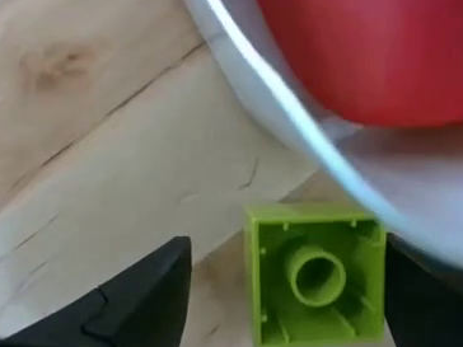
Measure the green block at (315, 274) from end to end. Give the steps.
Actual size ≈ 3.4 cm
Edges: (314, 203), (318, 346)
Size in pixels = sqrt((318 - 314)^2 + (346 - 203)^2) = 143 px
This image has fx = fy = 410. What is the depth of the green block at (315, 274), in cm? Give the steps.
Distance from the camera = focal length * actual size / size in pixels = 410 * 3.4 / 143 = 9.7 cm
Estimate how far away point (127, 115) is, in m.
0.111
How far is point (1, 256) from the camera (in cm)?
11.2
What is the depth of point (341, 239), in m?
0.102
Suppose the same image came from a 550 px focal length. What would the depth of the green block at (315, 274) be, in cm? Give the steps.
Distance from the camera = focal length * actual size / size in pixels = 550 * 3.4 / 143 = 13.1 cm
